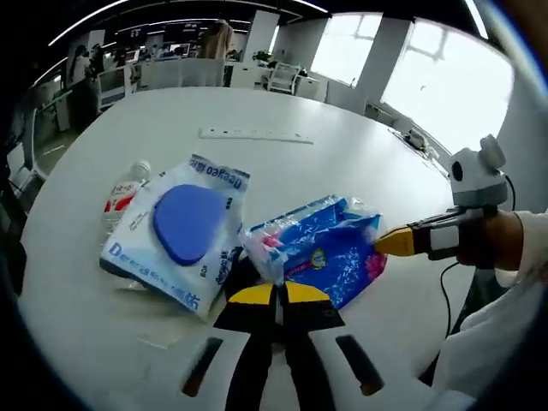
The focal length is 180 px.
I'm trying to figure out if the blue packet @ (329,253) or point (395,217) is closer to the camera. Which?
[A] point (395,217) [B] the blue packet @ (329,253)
B

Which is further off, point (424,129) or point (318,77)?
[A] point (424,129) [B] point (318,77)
B

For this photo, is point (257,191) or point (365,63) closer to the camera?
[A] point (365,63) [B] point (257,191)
B

